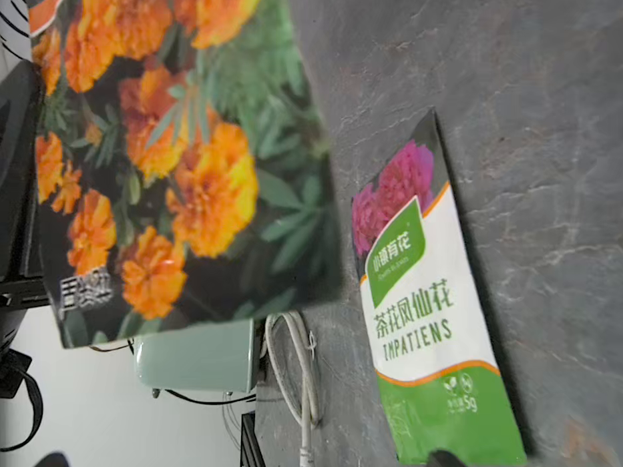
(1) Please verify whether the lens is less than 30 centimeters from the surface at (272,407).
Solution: No.
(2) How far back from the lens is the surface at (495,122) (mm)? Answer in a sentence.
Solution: In this image, the depth of the surface at (495,122) is roughly 190 millimeters.
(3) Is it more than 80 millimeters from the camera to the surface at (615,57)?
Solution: Yes.
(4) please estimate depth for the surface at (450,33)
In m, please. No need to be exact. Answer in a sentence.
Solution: Measured from the camera, the surface at (450,33) is 0.22 meters away.
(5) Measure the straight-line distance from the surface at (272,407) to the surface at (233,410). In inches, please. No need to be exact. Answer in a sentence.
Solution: The distance separating the surface at (272,407) and the surface at (233,410) is roughly 7 inches.
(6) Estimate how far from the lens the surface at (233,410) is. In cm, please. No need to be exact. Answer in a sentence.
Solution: The surface at (233,410) lies at roughly 70 centimeters from the camera.
